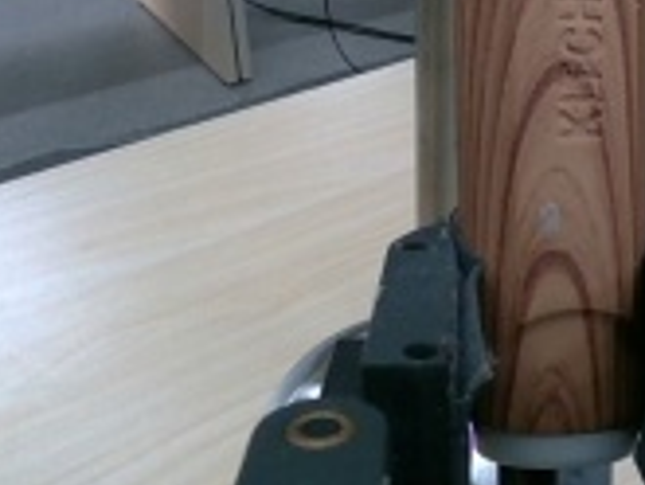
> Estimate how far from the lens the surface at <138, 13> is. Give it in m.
2.315 metres
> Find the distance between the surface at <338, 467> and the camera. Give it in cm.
6.8 centimetres
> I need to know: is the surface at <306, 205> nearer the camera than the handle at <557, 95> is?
no
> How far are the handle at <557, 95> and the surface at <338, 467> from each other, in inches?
2.0 inches
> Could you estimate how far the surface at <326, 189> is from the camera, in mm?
512 millimetres
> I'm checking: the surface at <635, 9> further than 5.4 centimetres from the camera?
yes
